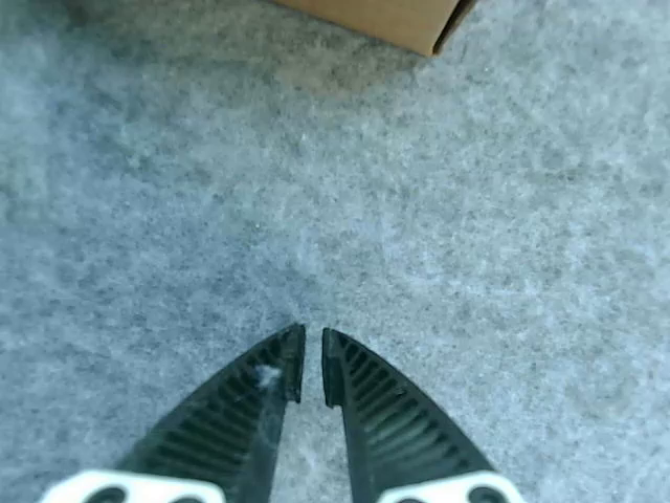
Q1. Estimate the distance between the camera and the surface at [69, 420]. Roughly is fine. Tell me briefly.
A1. It's about 123 mm away.

Q2. Let me know the depth of the surface at [15, 449]. Roughly is fine. Tell me briefly.
A2. Around 120 mm.

Q3. distance camera the surface at [318, 460]
Roughly is fine. Tell me briefly.
A3. It's roughly 129 mm from the lens.

Q4. Need depth of the surface at [102, 89] from the camera. Roughly is fine. Tell me briefly.
A4. Estimated at 134 mm.

Q5. Say the depth of the surface at [501, 127]. Roughly is fine. Tell me briefly.
A5. Around 145 mm.

